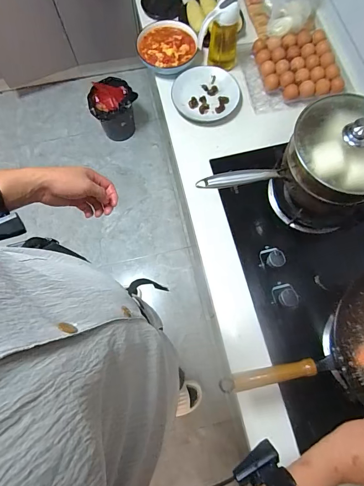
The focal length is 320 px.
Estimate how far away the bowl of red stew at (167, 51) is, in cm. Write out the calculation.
Opposite edges: (136, 48), (198, 48)
True size ~ 20.5 cm
Size in the image = 198 - 136 = 62 px
Depth = focal length * true size / size in the image = 320 * 20.5 / 62 = 105.8 cm
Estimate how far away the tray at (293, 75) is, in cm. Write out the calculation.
Opposite edges: (245, 81), (335, 56)
True size ~ 29.6 cm
Size in the image = sqrt((335 - 245)**2 + (81 - 56)**2) = 93 px
Depth = focal length * true size / size in the image = 320 * 29.6 / 93 = 101.8 cm
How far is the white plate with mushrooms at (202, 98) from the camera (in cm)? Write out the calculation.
Opposite edges: (171, 95), (241, 95)
True size ~ 22.1 cm
Size in the image = 241 - 171 = 70 px
Depth = focal length * true size / size in the image = 320 * 22.1 / 70 = 101.0 cm
